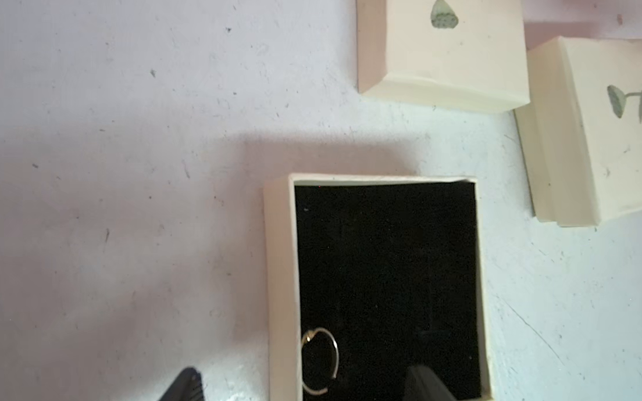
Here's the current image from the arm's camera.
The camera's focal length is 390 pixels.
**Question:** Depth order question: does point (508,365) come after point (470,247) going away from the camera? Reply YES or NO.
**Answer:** YES

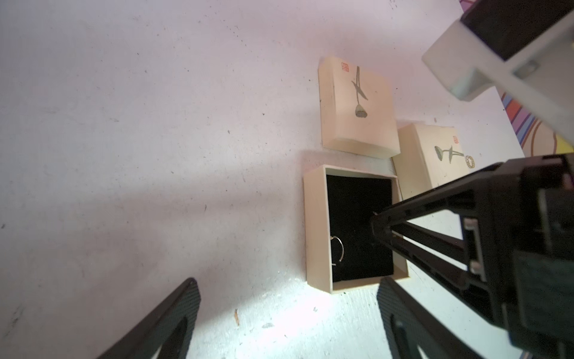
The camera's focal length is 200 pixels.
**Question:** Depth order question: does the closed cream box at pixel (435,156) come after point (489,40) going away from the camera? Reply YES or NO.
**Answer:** YES

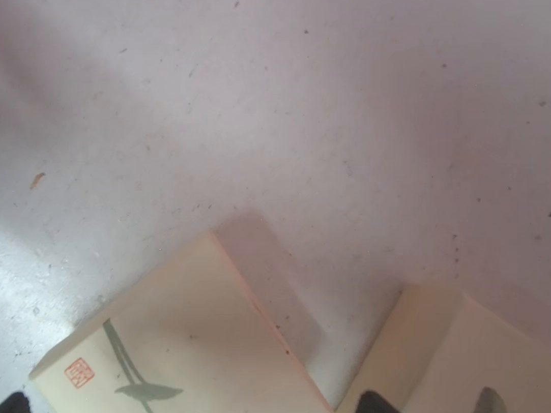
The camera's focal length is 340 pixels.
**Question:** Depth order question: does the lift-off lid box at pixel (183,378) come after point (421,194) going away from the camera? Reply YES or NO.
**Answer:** NO

